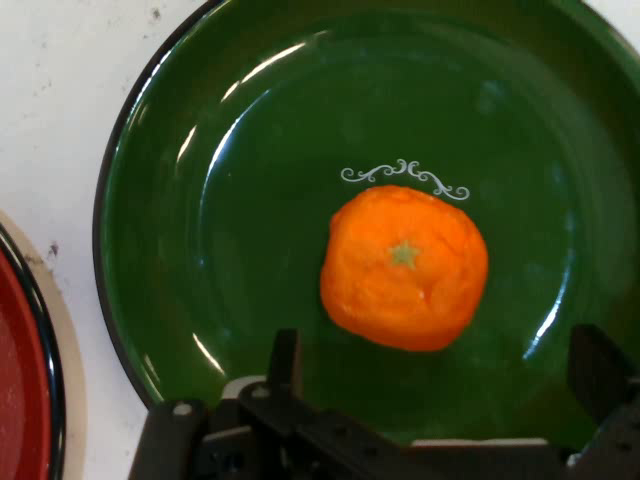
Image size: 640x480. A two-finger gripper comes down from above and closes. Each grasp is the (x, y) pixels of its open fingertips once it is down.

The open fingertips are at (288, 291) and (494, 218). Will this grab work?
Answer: Yes

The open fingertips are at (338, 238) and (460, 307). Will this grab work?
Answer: No

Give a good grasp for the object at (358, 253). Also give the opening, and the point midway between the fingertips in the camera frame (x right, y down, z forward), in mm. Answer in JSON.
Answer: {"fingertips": [[307, 221], [494, 325]], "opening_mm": 82, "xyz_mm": [30, 13, 236]}

